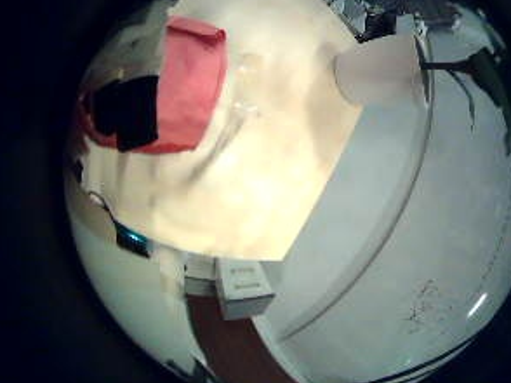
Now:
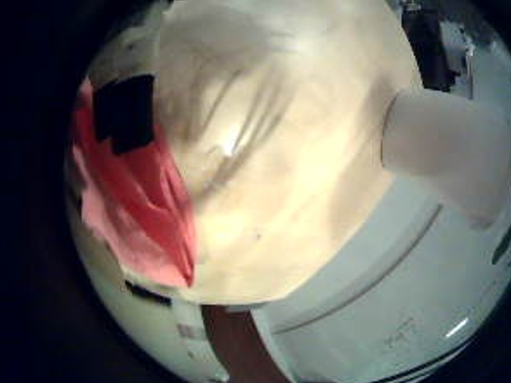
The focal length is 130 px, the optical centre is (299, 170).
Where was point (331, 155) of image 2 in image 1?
[300, 71]
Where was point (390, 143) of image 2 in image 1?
[338, 73]
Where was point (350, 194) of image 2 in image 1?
[320, 104]
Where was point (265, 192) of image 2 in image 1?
[266, 79]
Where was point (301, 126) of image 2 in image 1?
[284, 53]
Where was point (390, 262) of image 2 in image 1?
[386, 224]
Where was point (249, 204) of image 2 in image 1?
[257, 84]
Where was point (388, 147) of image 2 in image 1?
[338, 75]
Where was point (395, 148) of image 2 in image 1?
[341, 74]
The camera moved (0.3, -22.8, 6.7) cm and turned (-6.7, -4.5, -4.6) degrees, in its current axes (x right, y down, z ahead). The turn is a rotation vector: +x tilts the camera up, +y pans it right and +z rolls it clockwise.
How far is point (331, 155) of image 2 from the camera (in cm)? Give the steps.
Match in image 1: (300, 71)
Lens distortion: too large to triangulate
Estimated depth ≈ 15.1 cm
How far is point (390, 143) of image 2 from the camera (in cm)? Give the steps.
Match in image 1: (338, 73)
Lens distortion: too large to triangulate
Estimated depth ≈ 17.2 cm
